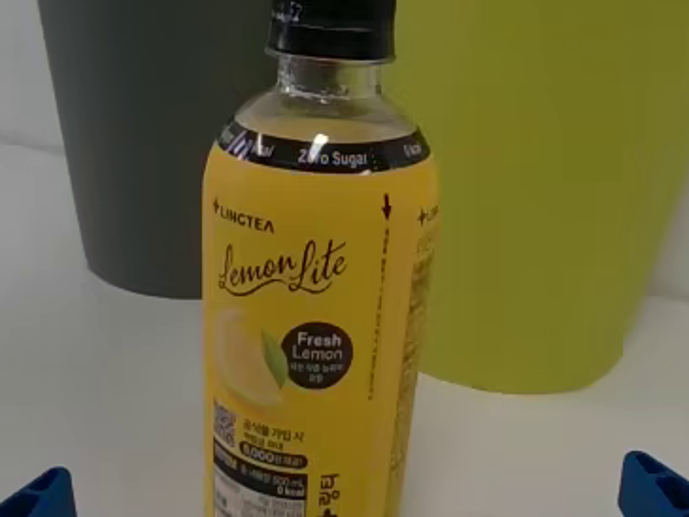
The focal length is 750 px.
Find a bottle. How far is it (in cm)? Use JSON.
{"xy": [321, 225], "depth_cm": 17.1}
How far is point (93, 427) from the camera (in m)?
0.335
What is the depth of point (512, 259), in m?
0.348
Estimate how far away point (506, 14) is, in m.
0.295
